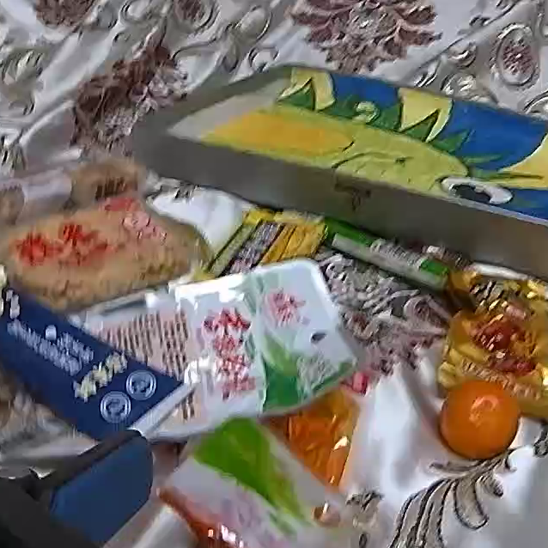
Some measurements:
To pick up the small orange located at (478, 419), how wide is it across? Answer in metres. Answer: about 0.033 m
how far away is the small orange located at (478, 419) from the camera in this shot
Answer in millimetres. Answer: about 261 mm
